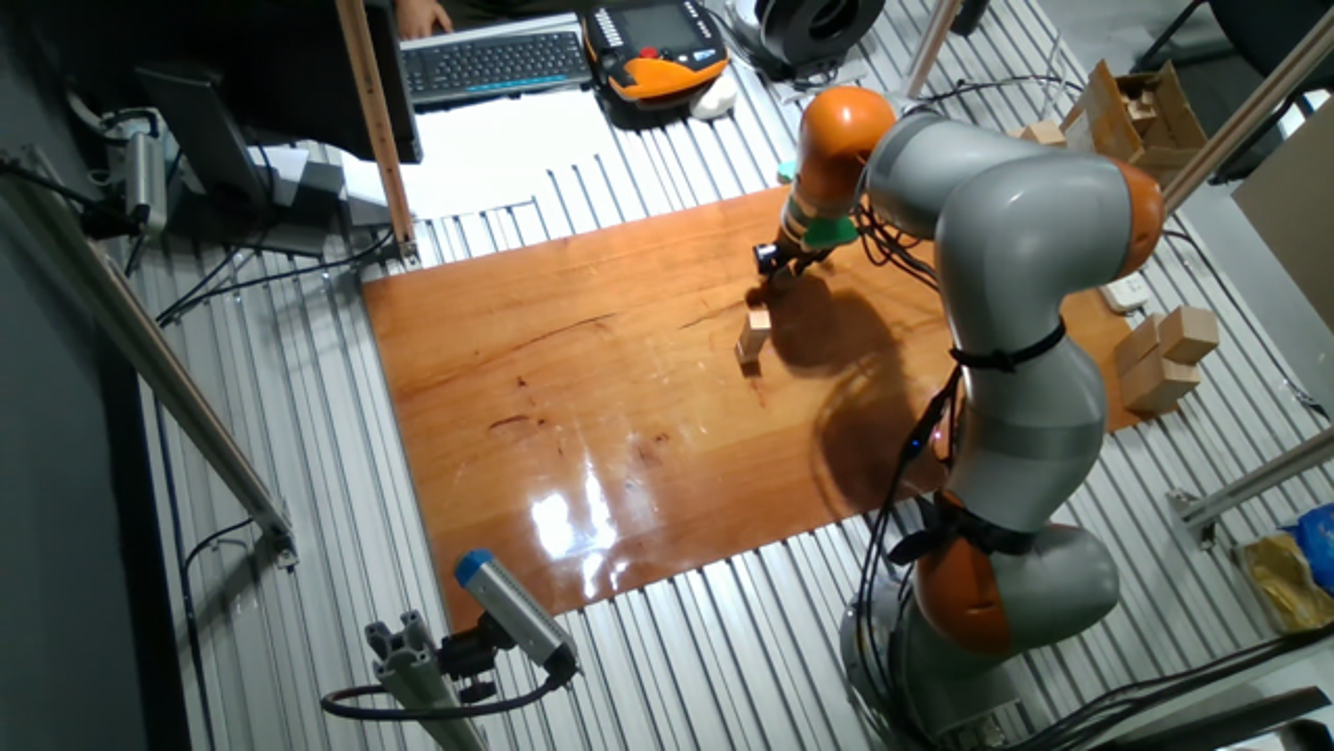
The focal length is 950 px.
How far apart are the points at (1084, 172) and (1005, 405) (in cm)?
22.8
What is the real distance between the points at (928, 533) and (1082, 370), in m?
0.23
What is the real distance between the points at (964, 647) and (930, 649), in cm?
4.0
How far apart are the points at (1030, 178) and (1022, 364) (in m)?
0.17
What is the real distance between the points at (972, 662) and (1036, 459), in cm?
23.4
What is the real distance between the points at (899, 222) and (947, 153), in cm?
9.4
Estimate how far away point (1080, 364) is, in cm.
90.1
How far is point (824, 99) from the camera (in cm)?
118.7
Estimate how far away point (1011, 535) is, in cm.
94.1
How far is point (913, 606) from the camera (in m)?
1.01
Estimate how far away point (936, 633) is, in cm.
98.8
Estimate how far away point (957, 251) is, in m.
0.87
